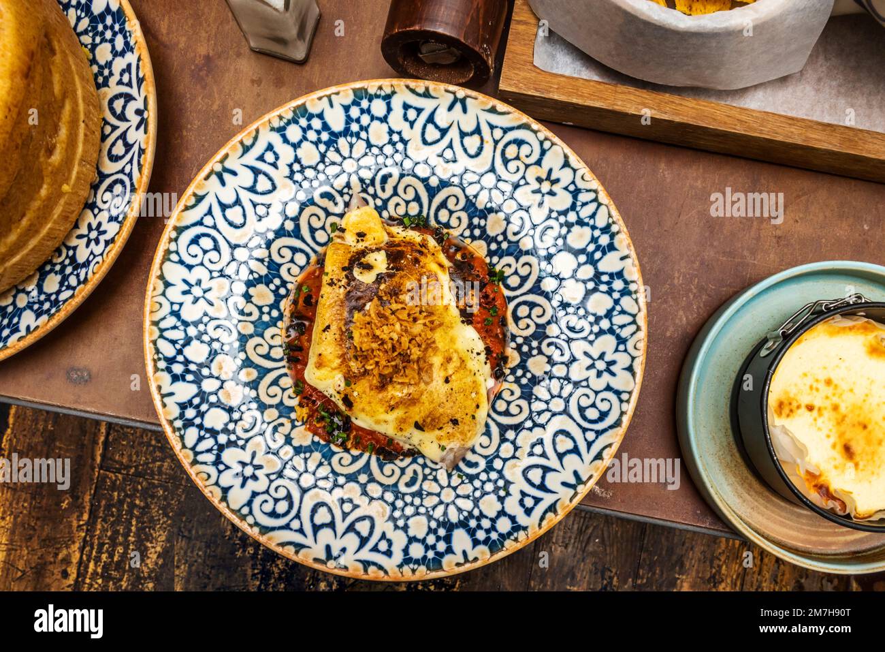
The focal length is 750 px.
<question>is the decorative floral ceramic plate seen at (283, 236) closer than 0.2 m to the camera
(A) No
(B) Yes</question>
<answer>A</answer>
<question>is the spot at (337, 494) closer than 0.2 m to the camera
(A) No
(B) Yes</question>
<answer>A</answer>
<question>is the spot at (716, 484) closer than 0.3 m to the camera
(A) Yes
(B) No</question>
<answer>B</answer>
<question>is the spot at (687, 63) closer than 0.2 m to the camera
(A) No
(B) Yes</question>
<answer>A</answer>
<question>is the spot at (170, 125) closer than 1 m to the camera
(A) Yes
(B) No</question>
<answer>A</answer>
